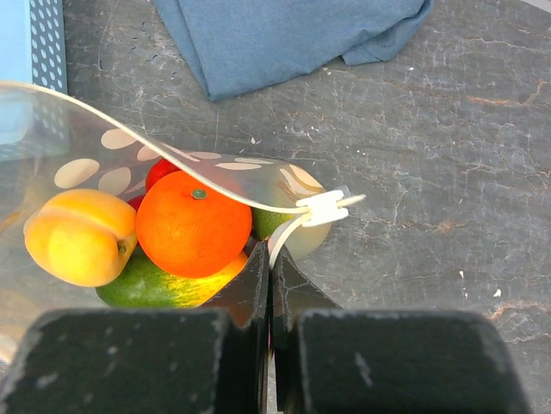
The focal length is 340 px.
The fingertips would draw level with the fruit-filled zip-top bag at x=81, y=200 after a forward move of 5 cm.
Moving straight along its axis, the tool tip reaches the level of the yellow fruit at x=81, y=239 after 3 cm.
From the end effector fingertips to the orange fruit at x=192, y=228 it is 7 cm.
